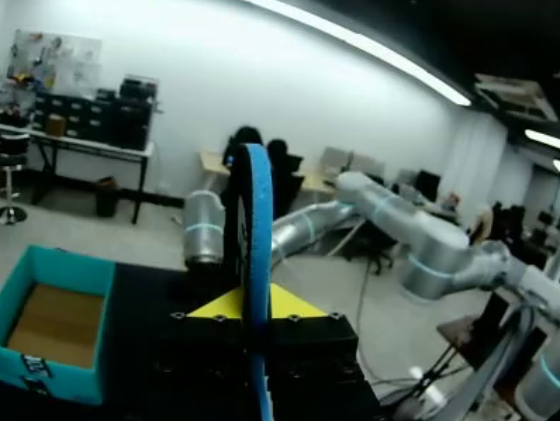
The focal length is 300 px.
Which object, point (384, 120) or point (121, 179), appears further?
point (384, 120)

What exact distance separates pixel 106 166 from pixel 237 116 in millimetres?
1616

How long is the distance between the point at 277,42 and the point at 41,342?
3426mm

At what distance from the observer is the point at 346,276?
3.07m

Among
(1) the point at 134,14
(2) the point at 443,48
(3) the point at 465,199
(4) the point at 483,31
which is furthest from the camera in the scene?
(3) the point at 465,199

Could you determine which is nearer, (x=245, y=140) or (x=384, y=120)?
(x=245, y=140)

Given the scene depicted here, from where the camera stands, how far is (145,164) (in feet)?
9.39

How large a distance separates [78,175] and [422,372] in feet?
12.81

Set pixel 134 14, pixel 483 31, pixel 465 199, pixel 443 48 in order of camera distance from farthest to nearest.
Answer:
pixel 465 199, pixel 443 48, pixel 483 31, pixel 134 14

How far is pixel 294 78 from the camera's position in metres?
3.25

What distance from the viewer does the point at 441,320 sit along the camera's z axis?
2.65 metres

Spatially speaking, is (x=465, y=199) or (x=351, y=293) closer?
(x=351, y=293)

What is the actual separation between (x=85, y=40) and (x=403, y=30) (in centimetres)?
376.3

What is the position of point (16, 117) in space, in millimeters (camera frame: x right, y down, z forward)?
(-2628, -831, 1979)

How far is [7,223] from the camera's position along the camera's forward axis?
5.809 ft

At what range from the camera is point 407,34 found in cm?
305.4

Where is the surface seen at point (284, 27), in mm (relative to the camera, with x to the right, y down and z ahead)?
(84, -2098, 2968)

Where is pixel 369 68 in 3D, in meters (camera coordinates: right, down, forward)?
(1.227, -1.858, 3.520)

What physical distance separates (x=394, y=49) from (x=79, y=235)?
12.508 feet

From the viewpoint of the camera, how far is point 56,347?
546mm

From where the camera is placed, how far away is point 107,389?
1.731ft

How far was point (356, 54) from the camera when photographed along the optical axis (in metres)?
3.38

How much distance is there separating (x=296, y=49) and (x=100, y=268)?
322.2 cm
